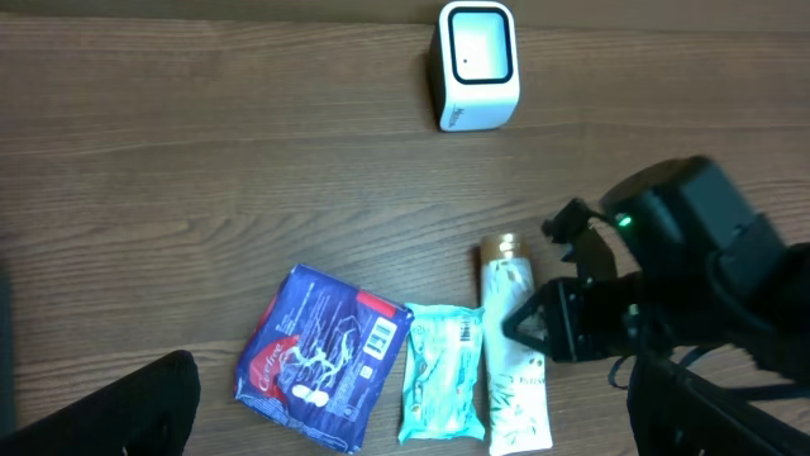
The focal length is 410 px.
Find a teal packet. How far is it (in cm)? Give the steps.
Position in the image: (446, 336)
Edges: (405, 374), (477, 374)
Apparent size = 477 - 405 = 72 px
Real size ~ 6.9 cm
Depth = focal length * real size / apparent size = 410 * 6.9 / 72 = 39.3 cm
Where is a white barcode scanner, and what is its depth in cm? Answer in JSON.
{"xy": [473, 48], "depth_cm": 45.0}
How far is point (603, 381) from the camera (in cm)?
44.3
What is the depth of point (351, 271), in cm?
43.0
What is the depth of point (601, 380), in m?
0.443
